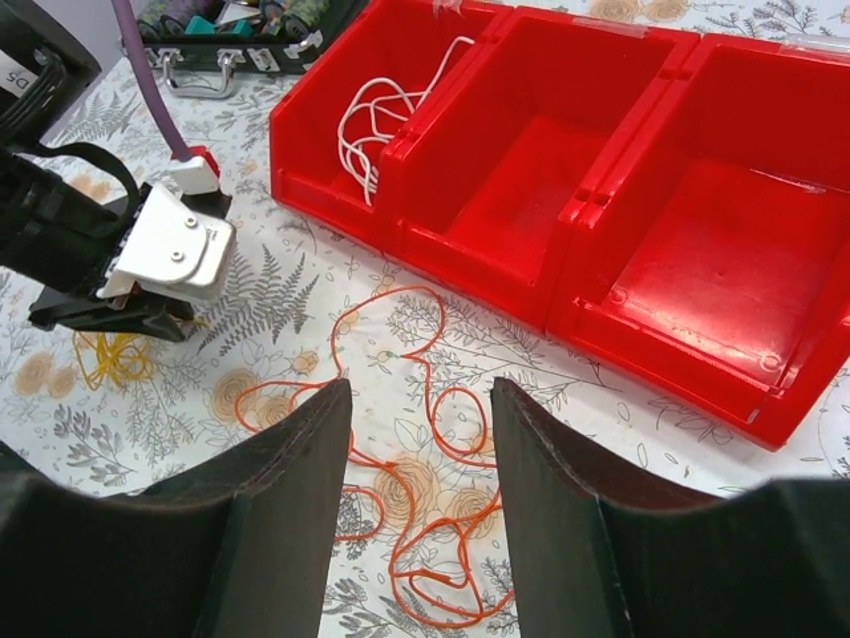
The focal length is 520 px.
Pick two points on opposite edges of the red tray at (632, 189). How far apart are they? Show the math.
Real size ≈ 18.0 cm
Edge pixels: (518, 318), (663, 30)
Size in the image = √((663 − 518)² + (318 − 30)²) = 322 px
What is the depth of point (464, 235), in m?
0.362
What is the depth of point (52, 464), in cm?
38.9
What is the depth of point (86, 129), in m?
0.610
